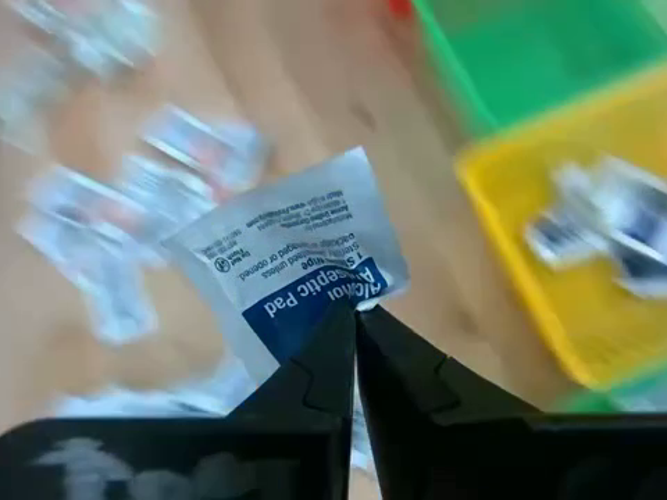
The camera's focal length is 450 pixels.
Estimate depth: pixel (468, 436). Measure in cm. The depth is 4.7 cm.
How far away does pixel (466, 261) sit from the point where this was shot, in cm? Around 26.8 cm.
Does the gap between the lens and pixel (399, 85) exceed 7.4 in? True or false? true
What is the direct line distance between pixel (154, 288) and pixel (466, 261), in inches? Approximately 7.6 in.
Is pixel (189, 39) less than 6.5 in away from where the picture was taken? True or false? false
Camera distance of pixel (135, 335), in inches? 11.0 in or so.
